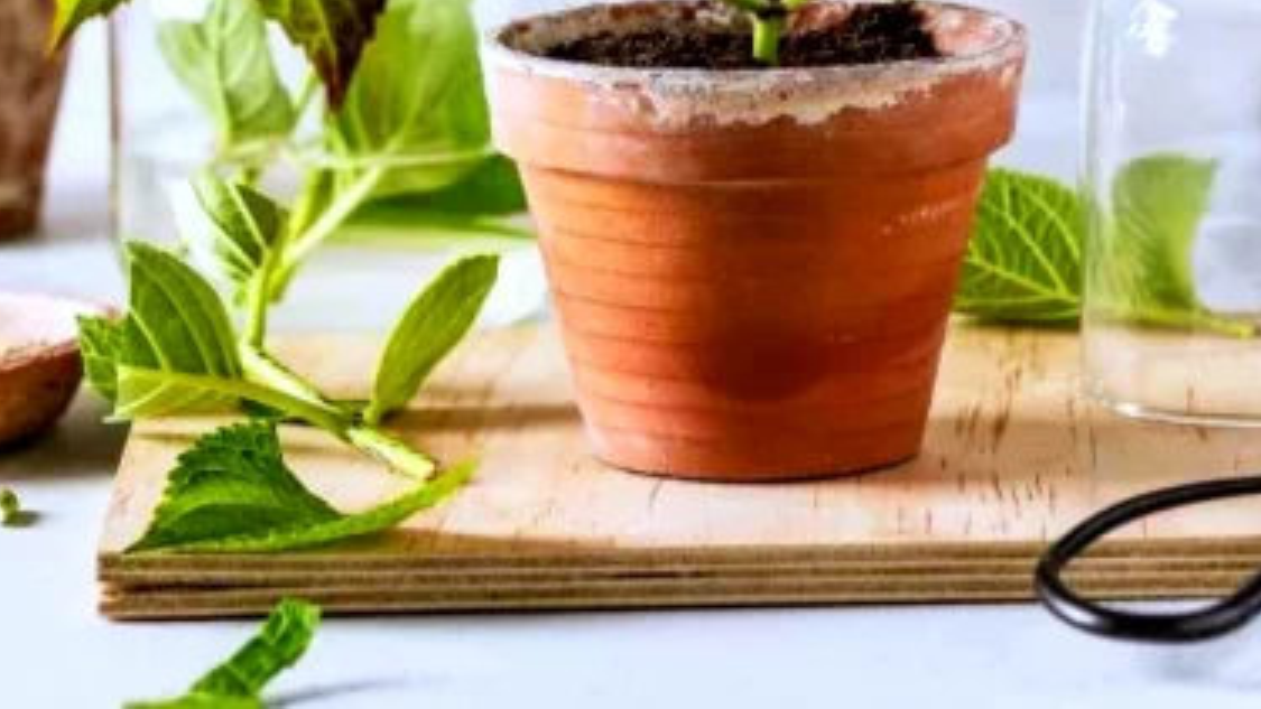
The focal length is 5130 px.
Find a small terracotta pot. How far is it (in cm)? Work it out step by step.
Location: (751, 236)
Opposite edges: (543, 257), (973, 210)
Span in pixels = √((973 - 543)² + (257 - 210)²) = 433 px
Physical span ≈ 9.4 cm
Depth = focal length × physical span / span in pixels = 5130 × 9.4 / 433 = 111.4 cm
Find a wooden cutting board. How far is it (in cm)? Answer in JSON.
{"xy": [879, 525], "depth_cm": 108.2}
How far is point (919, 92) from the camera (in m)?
1.10
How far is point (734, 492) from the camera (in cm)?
111.4
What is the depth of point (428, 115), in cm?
132.9
